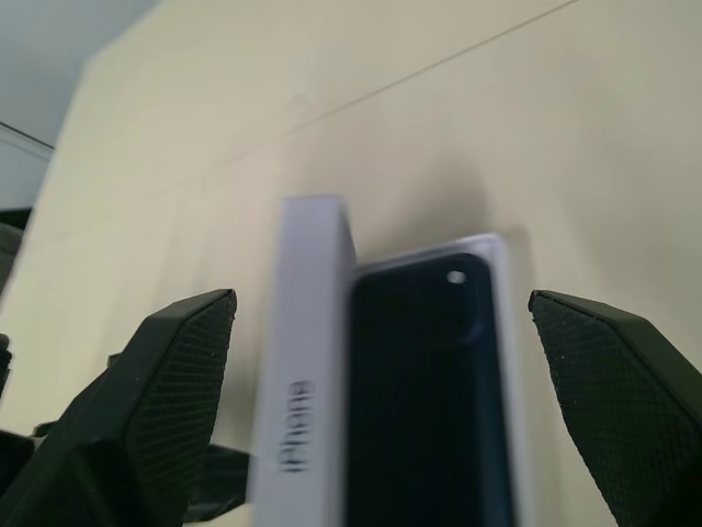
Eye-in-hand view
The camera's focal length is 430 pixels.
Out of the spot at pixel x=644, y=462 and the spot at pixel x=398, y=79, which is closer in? spot at pixel x=644, y=462
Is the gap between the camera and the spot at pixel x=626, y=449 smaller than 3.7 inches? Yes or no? Yes.
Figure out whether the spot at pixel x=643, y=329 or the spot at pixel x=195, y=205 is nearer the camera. spot at pixel x=643, y=329
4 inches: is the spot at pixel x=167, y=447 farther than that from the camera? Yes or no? No.
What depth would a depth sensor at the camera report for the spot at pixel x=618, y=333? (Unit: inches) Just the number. 2.8
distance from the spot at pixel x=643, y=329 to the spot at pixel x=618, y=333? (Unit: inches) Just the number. 0.2
